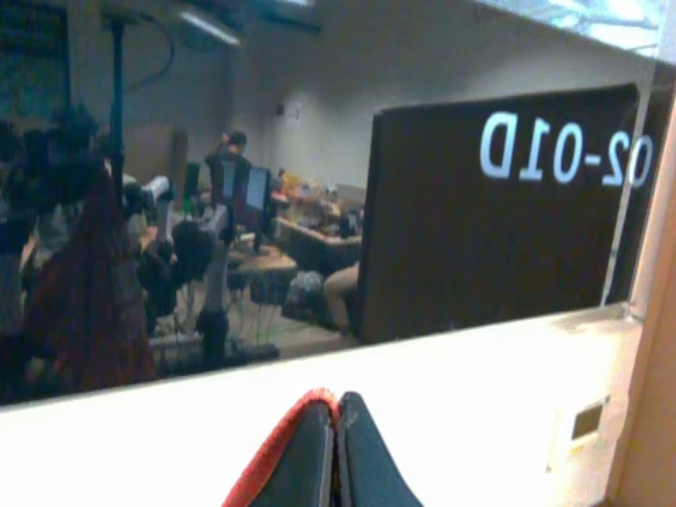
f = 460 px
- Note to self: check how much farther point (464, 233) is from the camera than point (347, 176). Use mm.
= 106
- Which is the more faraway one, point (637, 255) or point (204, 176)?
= point (637, 255)
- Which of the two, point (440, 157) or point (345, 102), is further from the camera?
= point (440, 157)
